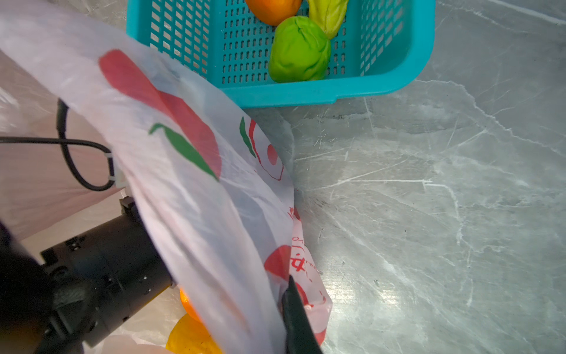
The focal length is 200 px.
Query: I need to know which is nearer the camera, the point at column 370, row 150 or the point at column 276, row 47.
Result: the point at column 276, row 47
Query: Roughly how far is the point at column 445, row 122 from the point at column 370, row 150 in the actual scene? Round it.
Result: 8 cm
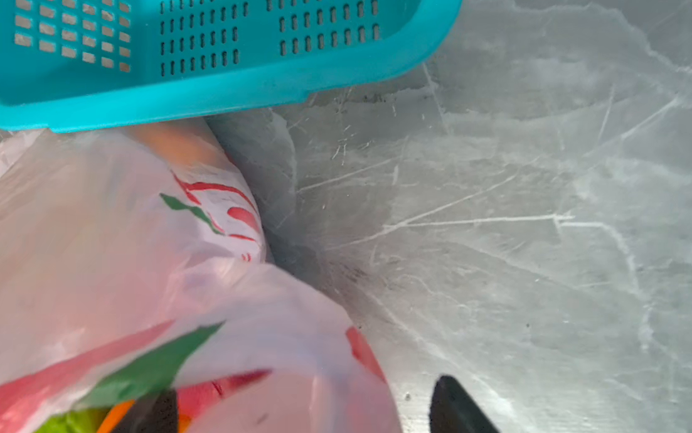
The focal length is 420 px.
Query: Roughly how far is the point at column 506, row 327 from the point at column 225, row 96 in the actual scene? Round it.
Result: 19 cm
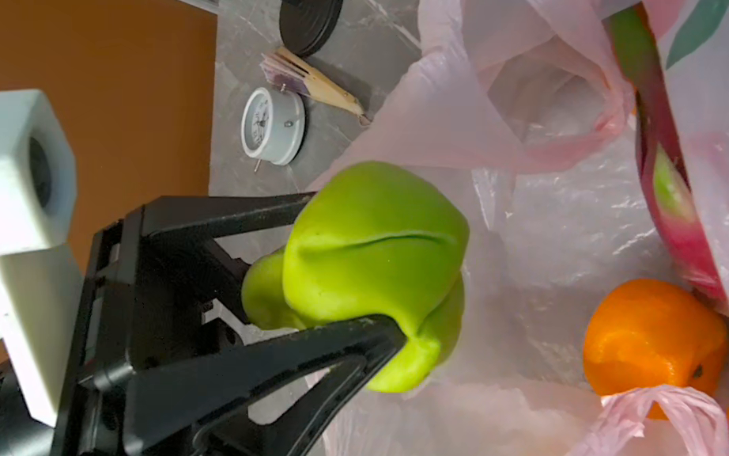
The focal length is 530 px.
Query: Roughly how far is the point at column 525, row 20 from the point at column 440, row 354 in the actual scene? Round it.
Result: 17 cm
